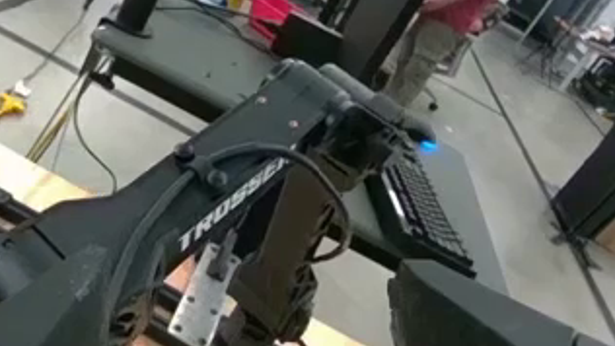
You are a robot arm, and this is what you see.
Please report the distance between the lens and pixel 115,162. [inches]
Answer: ~94.5 inches
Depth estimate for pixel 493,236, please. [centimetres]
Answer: ~357.0 centimetres
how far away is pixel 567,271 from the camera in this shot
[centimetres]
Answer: ~365.9 centimetres
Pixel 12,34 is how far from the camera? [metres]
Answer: ~2.852 metres
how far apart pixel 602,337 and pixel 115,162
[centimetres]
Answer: ~239.4 centimetres
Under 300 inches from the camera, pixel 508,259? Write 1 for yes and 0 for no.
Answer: 1
